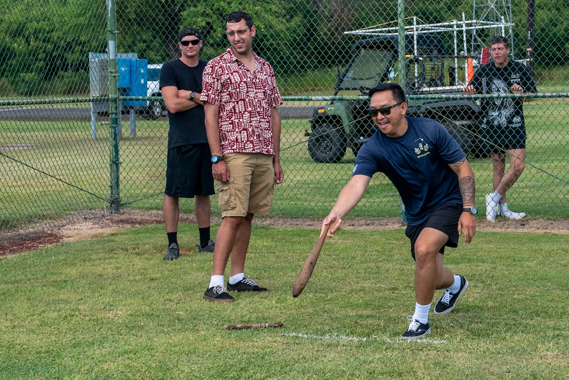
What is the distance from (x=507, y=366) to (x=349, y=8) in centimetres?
1028

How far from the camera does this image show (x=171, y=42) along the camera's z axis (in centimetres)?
1927

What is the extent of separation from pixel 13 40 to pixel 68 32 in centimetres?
80

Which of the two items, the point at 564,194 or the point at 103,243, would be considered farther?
the point at 564,194

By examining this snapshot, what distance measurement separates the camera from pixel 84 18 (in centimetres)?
1553

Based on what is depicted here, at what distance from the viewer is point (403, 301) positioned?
9.23m

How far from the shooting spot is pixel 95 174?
2031cm

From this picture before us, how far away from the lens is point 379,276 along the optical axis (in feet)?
34.8

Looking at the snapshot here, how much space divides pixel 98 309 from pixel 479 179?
1196cm

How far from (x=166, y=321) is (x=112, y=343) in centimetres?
89

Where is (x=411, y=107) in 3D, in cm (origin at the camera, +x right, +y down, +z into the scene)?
(211, -137, 2231)

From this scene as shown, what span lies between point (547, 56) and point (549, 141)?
887 centimetres

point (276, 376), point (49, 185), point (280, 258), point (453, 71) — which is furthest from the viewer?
point (453, 71)

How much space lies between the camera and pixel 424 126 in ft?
26.5

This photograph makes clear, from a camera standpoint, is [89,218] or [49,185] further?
[49,185]

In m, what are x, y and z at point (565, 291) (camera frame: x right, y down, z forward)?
(2.00, 0.72, 9.54)

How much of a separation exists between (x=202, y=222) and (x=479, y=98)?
3.40 metres

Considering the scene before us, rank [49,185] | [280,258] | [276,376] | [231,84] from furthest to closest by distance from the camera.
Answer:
[49,185] > [280,258] > [231,84] > [276,376]

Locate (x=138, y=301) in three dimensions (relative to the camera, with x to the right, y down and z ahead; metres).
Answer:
(-1.01, 0.77, 9.32)

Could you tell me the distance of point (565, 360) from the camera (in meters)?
6.87

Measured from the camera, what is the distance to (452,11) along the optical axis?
71.4ft

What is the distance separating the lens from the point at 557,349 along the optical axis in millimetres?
7209

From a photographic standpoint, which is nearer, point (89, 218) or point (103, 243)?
point (103, 243)
